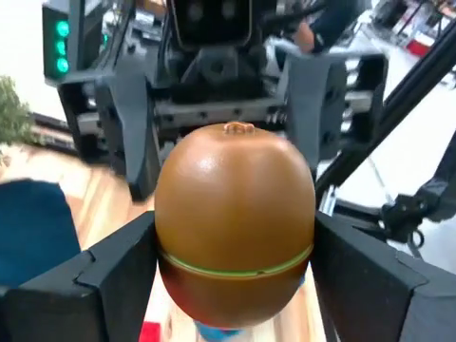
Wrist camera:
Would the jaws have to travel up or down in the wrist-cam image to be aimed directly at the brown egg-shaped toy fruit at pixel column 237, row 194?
Up

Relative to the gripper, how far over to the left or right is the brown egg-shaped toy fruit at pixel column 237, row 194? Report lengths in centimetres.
0.3 centimeters to the left

